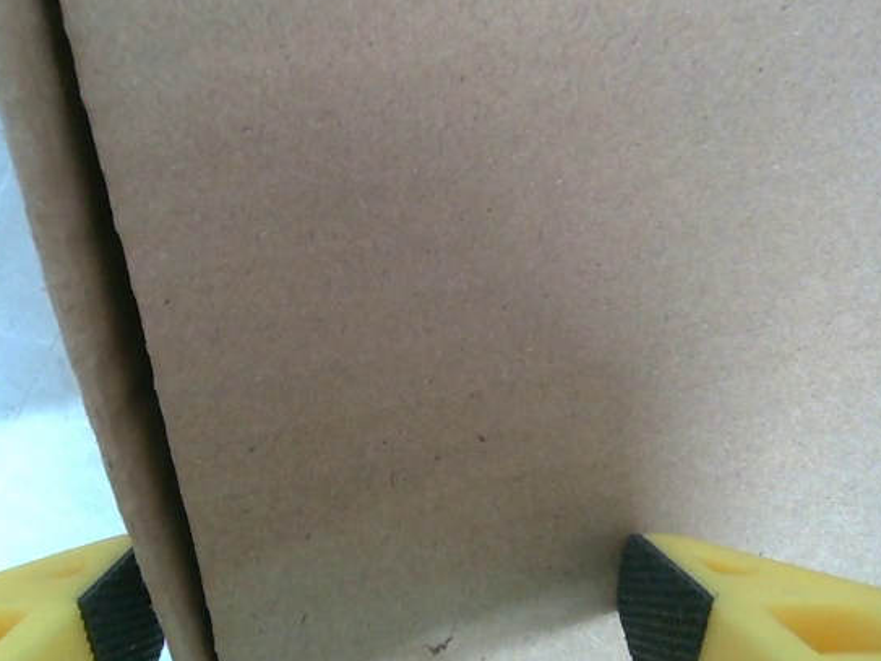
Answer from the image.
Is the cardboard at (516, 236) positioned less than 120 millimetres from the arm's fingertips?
Yes.
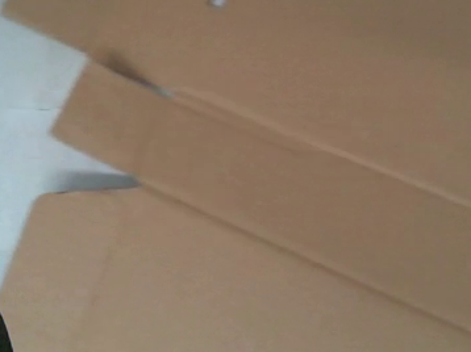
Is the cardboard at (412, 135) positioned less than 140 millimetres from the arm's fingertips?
No.
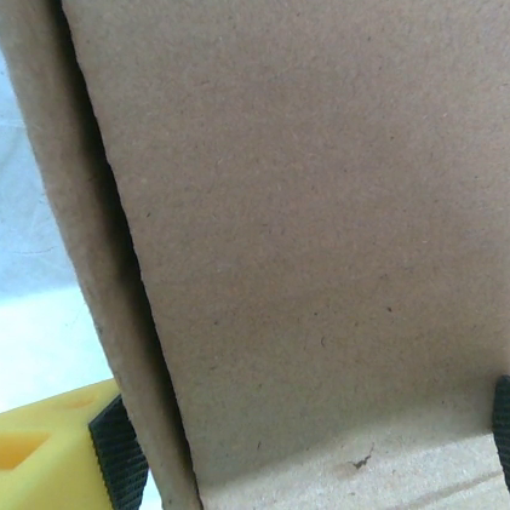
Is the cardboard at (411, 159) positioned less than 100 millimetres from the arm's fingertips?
Yes.
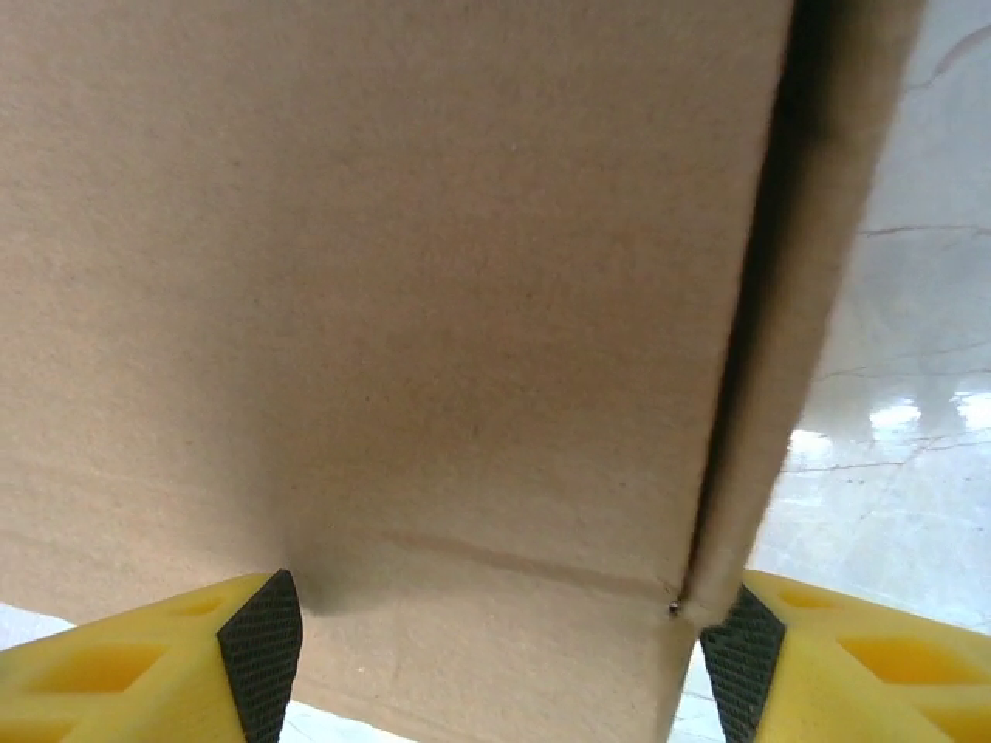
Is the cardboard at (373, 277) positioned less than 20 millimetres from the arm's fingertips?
No.
